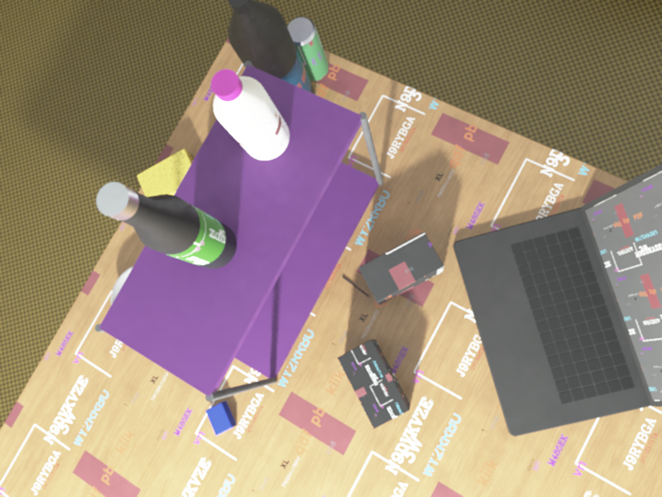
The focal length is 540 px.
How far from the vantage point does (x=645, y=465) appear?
82.3cm

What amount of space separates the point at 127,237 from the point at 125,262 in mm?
50

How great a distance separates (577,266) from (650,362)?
17.6 centimetres

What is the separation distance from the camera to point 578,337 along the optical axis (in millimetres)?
858

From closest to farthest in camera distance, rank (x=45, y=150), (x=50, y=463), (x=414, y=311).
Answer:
(x=414, y=311) < (x=50, y=463) < (x=45, y=150)

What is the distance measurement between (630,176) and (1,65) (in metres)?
2.461

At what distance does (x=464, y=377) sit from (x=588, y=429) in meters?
0.203

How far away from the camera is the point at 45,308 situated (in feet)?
6.621

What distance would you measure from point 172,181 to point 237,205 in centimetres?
36.6

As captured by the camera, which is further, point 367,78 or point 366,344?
point 367,78

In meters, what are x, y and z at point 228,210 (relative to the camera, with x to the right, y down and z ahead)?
(-0.131, -0.048, 0.688)

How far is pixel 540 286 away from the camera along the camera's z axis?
88.0 centimetres

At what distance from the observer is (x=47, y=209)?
2088mm

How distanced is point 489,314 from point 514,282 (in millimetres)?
67

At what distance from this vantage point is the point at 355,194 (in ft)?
3.140

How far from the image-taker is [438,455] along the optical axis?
87.4cm

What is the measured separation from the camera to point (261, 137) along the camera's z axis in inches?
24.58

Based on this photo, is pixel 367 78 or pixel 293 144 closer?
pixel 293 144

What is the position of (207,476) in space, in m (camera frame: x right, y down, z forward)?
(-0.215, 0.396, 0.931)

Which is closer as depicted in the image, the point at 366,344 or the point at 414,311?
the point at 366,344

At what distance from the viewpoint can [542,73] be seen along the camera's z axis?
72.93 inches

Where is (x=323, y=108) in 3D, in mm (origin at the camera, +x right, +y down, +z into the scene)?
(-10, -179, 690)

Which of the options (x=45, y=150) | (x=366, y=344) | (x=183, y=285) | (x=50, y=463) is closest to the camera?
(x=183, y=285)
